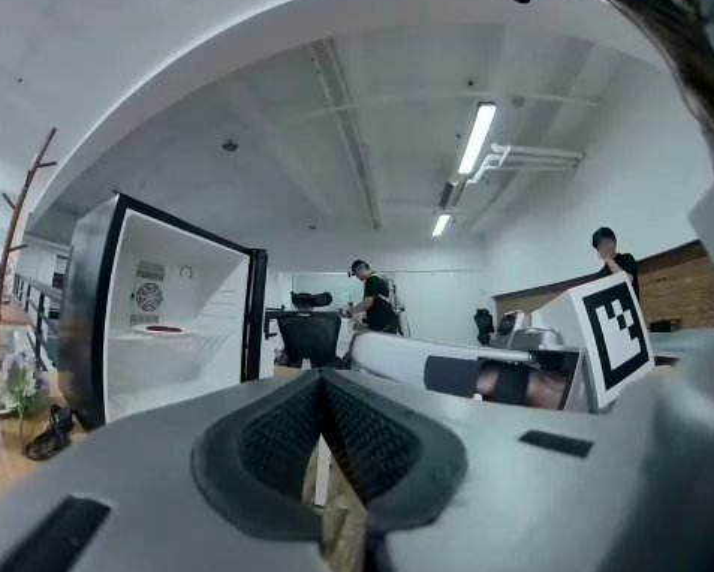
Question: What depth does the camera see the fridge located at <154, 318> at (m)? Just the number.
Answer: 0.47

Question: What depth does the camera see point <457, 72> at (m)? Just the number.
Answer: 1.69

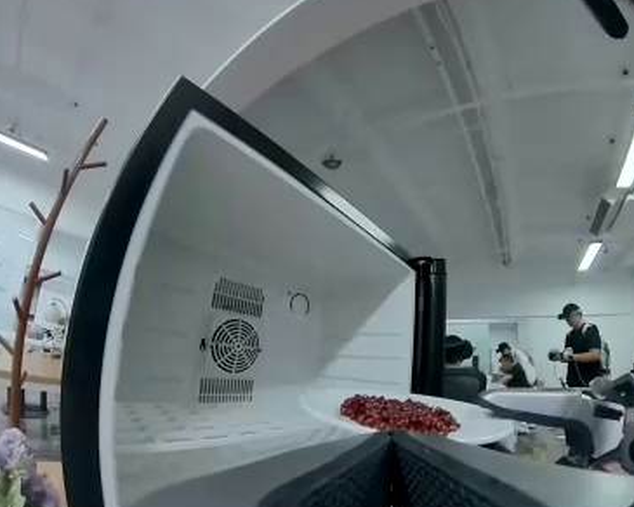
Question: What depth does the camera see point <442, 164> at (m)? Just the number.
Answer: 2.86

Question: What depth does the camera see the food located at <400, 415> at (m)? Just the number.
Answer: 0.14

